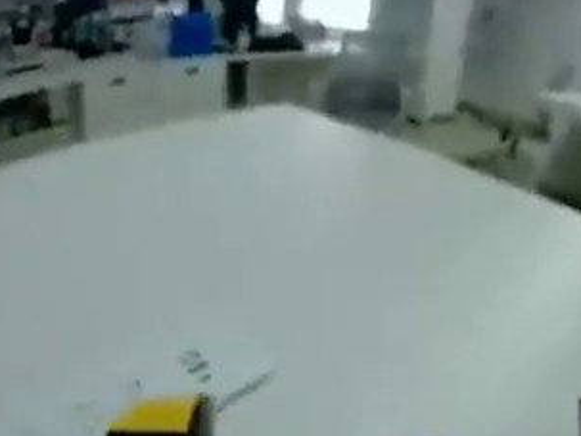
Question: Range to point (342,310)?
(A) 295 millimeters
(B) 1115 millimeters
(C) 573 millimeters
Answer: (A)

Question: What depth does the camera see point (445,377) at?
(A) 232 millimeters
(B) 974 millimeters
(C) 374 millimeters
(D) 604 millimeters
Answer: (A)

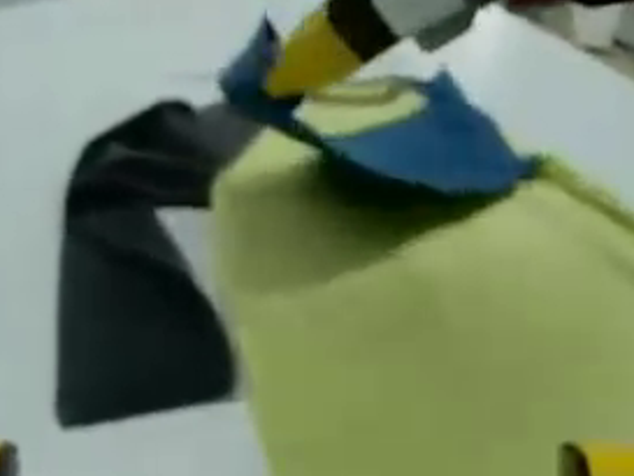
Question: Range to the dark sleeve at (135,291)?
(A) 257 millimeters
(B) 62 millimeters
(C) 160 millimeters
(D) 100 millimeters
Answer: (A)

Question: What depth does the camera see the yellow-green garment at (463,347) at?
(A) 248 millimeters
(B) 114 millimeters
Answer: (A)

